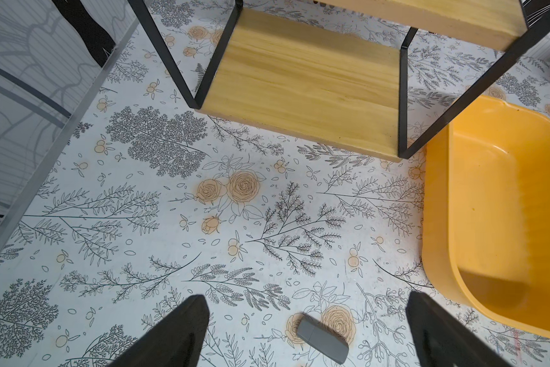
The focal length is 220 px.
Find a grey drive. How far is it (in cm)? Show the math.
Location: (322, 337)
Endpoints: (299, 324), (346, 357)
Apparent size = √((346 - 299)² + (357 - 324)²) = 57 px
Physical size ≈ 5.4 cm
Depth = focal length · physical size / apparent size = 220 · 5.4 / 57 = 20.8 cm
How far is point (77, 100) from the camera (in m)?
0.323
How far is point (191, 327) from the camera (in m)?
0.083
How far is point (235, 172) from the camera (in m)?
0.270
